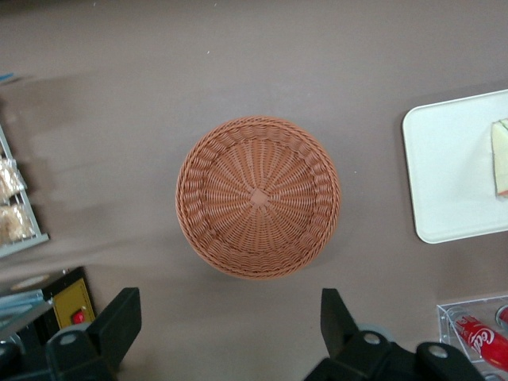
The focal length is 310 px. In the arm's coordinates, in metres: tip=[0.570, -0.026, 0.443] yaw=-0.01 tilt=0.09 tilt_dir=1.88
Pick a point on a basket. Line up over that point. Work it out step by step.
Basket: at (257, 197)
Going straight down, the gripper lands at: (254, 203)
Error right in the picture ≈ 0.006 m
Error up in the picture ≈ 0.011 m
Picture right, in the arm's axes = (cos(yaw), sin(yaw)) = (cos(-0.01), sin(-0.01)) = (1.000, -0.010)
Picture up, in the arm's axes = (-sin(yaw), cos(yaw)) = (0.010, 1.000)
Move = error right × picture right + error up × picture up = 0.006 × (1.000, -0.010) + 0.011 × (0.010, 1.000) = (0.006, 0.011) m
New position = tip + move = (0.570, -0.026) + (0.006, 0.011) = (0.576, -0.015) m
Length of the move = √(0.006² + 0.011²) = 0.013 m
Already lined up (within 0.02 m)? 0.013 < 0.02, so yes
